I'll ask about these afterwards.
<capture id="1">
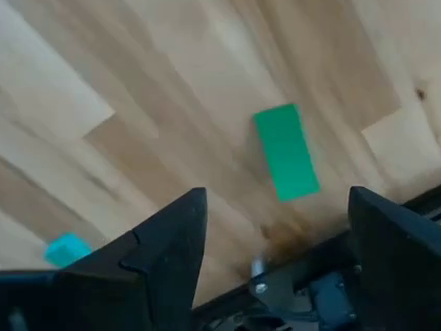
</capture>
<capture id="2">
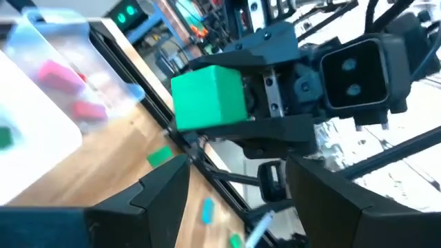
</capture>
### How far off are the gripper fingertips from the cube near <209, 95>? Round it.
5 cm.

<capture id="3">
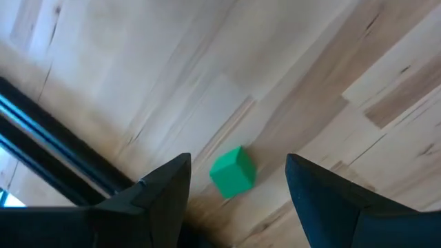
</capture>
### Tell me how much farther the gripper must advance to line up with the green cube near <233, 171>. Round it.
7 cm.

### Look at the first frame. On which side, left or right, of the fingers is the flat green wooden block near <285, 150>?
Right.

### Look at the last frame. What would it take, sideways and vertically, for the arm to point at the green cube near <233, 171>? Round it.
0 cm to the left, 5 cm down.

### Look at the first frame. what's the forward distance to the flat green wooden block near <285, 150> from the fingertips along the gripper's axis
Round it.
14 cm.

